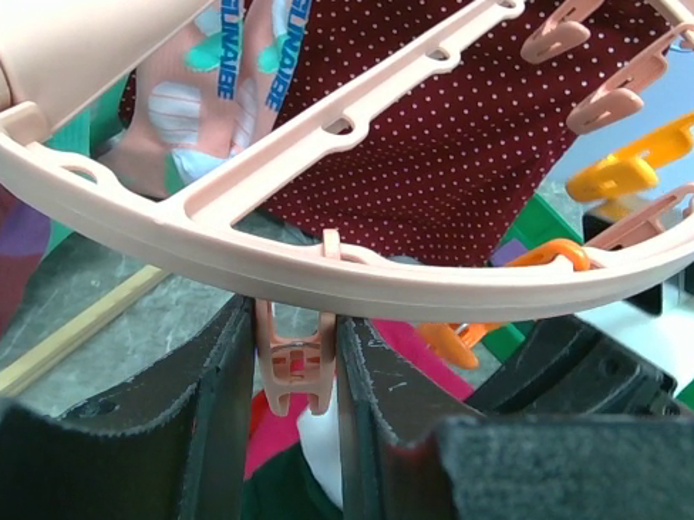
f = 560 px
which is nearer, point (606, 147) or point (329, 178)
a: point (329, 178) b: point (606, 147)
a

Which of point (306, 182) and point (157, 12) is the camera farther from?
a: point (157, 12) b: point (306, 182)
b

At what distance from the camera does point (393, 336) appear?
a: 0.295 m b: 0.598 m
b

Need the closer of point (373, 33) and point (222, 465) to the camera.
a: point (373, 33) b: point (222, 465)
b

